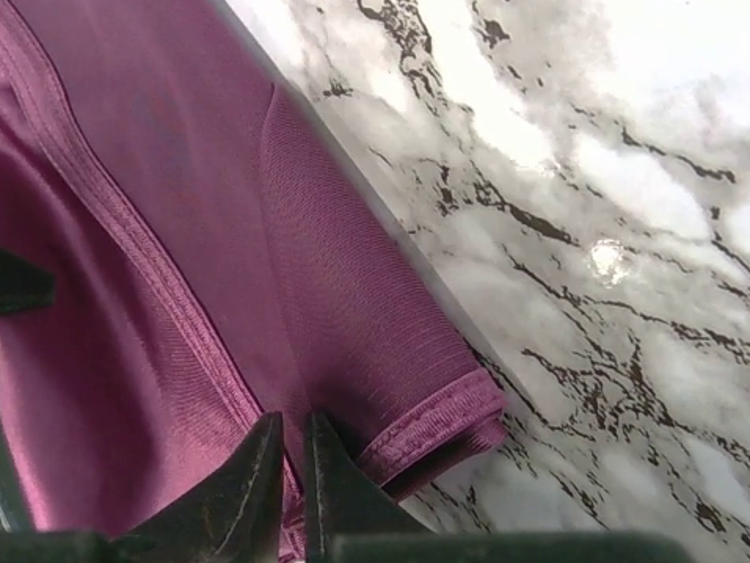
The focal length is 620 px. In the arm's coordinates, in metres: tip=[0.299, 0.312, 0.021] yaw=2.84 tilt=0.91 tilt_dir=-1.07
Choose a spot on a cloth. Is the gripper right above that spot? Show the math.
Cloth: pixel (80, 112)
Spot straight below the gripper: (307, 422)
Offset right in the image: about -0.092 m
Offset up in the image: about 0.078 m
Image right, in the arm's axes = (cos(yaw), sin(yaw)) = (cos(2.84), sin(2.84)) = (-0.955, 0.297)
Image up, in the arm's axes = (-sin(yaw), cos(yaw)) = (-0.297, -0.955)
Move = offset right * image right + offset up * image up = -0.092 * (-0.955, 0.297) + 0.078 * (-0.297, -0.955) = (0.065, -0.102) m
Goal = tip + move = (0.299, 0.312) + (0.065, -0.102) = (0.364, 0.210) m
Distance to move = sqrt(0.065^2 + (-0.102)^2) = 0.121 m
Lined up (within 0.02 m)? 0.121 >= 0.02, so no
